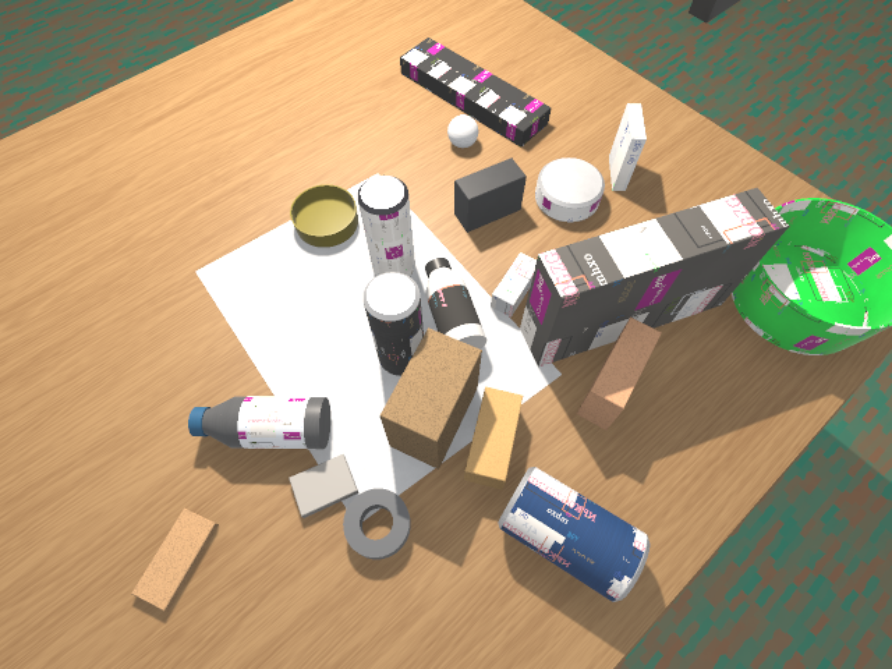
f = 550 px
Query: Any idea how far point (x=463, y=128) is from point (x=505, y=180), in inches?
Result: ~5 in
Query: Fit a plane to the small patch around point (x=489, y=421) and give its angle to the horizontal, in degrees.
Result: ~0 degrees
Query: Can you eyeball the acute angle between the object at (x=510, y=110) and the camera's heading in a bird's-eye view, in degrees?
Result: ~48 degrees
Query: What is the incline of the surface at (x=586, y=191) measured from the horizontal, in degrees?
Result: ~0 degrees
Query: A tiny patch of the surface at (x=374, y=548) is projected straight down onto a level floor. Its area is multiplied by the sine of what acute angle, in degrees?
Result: ~89 degrees
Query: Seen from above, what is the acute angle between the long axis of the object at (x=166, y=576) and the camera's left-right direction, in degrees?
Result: ~67 degrees
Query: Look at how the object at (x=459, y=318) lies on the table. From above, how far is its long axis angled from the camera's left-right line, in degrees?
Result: ~73 degrees
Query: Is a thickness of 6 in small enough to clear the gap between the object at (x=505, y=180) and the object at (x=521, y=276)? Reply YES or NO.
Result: NO
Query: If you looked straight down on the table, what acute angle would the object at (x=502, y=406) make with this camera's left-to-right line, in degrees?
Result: ~76 degrees
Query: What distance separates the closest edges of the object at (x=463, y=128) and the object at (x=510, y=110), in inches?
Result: ~1 in
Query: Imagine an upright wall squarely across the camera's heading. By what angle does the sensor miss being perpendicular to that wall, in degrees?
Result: ~28 degrees
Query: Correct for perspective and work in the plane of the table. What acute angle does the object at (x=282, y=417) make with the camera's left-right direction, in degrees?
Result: ~1 degree
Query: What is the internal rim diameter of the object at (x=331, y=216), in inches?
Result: ~3 in
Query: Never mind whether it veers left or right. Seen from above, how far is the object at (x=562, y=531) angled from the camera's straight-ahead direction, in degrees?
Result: ~57 degrees
